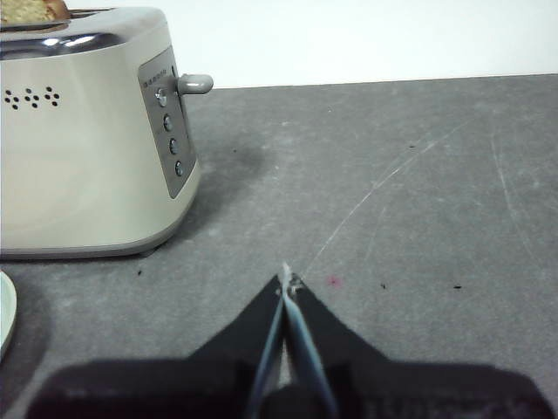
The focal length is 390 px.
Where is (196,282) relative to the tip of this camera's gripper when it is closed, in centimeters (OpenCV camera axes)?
(-7.1, 3.3, 17.9)

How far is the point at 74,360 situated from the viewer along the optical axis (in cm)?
25.7

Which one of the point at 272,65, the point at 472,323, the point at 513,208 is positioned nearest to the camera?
the point at 472,323

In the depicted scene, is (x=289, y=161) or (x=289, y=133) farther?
(x=289, y=133)

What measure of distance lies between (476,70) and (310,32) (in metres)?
0.30

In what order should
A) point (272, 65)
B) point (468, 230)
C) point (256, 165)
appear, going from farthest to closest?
1. point (272, 65)
2. point (256, 165)
3. point (468, 230)

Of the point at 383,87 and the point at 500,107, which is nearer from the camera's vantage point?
the point at 500,107

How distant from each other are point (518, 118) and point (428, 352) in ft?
1.41

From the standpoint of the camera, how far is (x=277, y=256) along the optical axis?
0.33m

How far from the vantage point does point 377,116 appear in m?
0.59

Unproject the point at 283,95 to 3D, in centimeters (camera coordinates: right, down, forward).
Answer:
(-0.4, -20.0, 69.6)

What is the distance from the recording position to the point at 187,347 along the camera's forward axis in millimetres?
260

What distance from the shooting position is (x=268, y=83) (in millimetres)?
745

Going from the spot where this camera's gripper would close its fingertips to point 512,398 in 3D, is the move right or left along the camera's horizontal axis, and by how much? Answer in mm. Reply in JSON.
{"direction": "right", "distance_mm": 31}

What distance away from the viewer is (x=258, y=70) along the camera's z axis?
733 mm

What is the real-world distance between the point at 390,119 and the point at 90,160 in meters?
0.42

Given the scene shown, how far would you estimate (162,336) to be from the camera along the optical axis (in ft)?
0.88

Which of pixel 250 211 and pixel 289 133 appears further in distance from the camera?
pixel 289 133

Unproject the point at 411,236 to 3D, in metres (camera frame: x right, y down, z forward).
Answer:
(0.110, 0.024, 0.344)

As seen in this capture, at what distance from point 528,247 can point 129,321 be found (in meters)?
0.32

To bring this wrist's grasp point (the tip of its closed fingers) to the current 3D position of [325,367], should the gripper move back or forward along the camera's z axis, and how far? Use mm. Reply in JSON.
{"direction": "back", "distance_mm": 58}

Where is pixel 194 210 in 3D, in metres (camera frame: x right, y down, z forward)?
(-0.093, 0.002, 0.403)

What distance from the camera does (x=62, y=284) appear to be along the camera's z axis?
31.9 cm

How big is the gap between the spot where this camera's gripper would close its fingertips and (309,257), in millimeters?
198

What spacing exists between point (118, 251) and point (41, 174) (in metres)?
0.08

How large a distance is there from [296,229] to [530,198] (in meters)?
0.23

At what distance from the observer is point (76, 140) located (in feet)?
0.90
